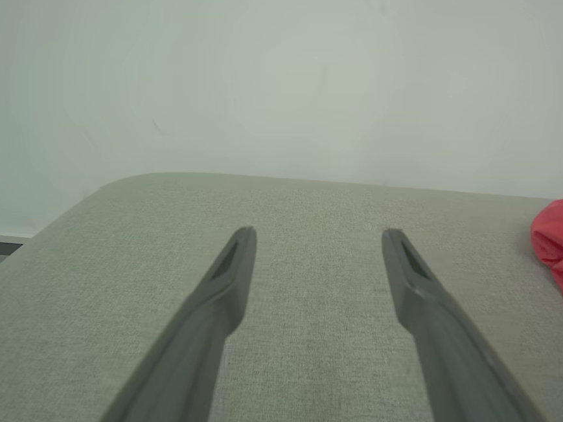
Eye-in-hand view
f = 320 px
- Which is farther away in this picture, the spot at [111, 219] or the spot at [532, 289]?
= spot at [111, 219]
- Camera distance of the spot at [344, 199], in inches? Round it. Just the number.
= 16
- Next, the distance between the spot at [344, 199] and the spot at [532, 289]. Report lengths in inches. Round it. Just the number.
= 9
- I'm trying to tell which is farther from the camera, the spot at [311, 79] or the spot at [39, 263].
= spot at [311, 79]
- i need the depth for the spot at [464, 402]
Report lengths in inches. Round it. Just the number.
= 2
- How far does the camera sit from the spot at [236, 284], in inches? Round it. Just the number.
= 3
